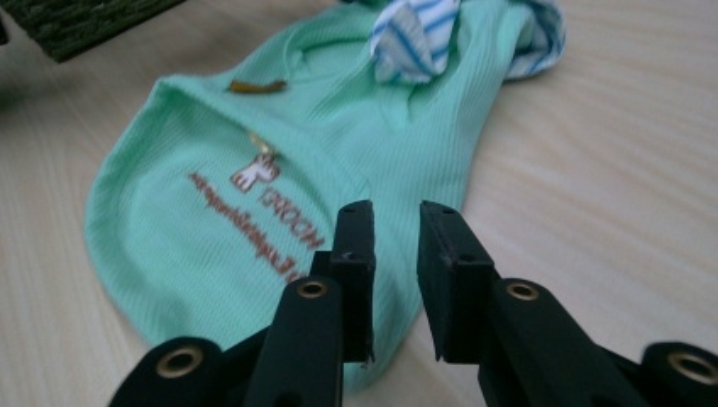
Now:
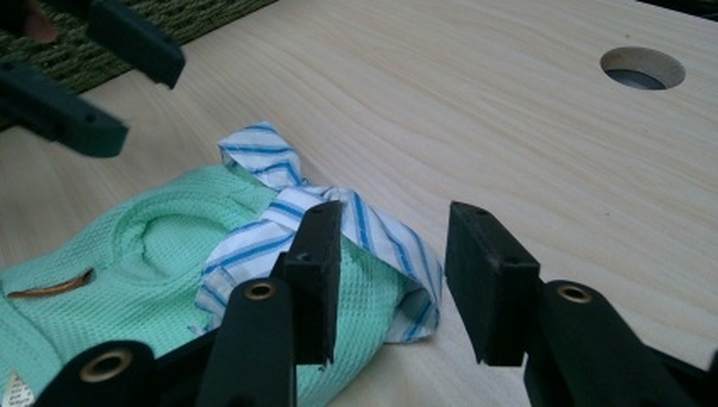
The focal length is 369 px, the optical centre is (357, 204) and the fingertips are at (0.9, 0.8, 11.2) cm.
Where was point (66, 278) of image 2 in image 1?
[266, 82]
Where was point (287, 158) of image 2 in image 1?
out of view
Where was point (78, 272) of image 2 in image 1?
[272, 79]
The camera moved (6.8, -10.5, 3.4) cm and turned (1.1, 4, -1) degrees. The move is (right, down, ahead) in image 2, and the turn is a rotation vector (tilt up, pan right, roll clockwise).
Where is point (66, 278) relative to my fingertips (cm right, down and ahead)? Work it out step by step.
Match in image 1: (266, 82)
Lens distortion: small
Corrected for the turn = (266, 82) rotated by (-1.1, -4, 1) degrees = (241, 86)
Parallax in y = 86 - 278 = -192 px
Pixels from centre = 86 - 204 = -118 px
Depth = (focal length · move down - pixels from centre · move ahead) / parallax = (369 · (-10.5) - (-118) · 3.4) / (-192) = (-3874.5 - (-401.2)) / (-192) = -3473.3 / (-192) = 18.1 cm
Right of the camera = (x - centre x) · depth / focal length = (66 - 357) · 18.1 / 369 = -14.3 cm
Down from the camera = (y - centre y) · depth / focal length = (278 - 204) · 18.1 / 369 = 3.6 cm
From the fingertips = (right, down, depth) - fingertips = (-14.3, 3.6, 18.1) - (0.9, 0.8, 11.2) = (-15.2, 2.8, 6.9) cm
Between the fingers? no
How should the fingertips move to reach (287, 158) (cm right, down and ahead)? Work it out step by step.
Match in image 1: out of view, so can't triangulate
Depth by eye ≈ 19.1 cm
Right of the camera = (x - centre x) · depth / focal length = (287 - 357) · 19.1 / 369 = -3.6 cm
Down from the camera = (y - centre y) · depth / focal length = (158 - 204) · 19.1 / 369 = -2.4 cm
From the fingertips = (right, down, depth) - fingertips = (-3.6, -2.4, 19.1) - (0.9, 0.8, 11.2) = (-4.5, -3.2, 7.9) cm
Between the fingers? no
